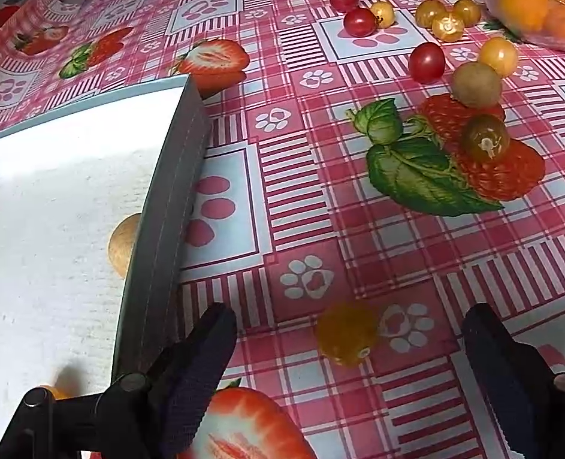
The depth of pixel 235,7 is 293 mm.
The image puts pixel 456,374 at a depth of 107 mm.
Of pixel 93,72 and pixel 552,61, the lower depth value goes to pixel 552,61.
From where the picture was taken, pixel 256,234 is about 154 mm away.
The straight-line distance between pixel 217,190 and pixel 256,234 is 34 mm.
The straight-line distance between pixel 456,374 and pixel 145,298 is 106 mm.
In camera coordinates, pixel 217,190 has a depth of 173 mm.
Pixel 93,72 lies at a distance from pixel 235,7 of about 143 mm.
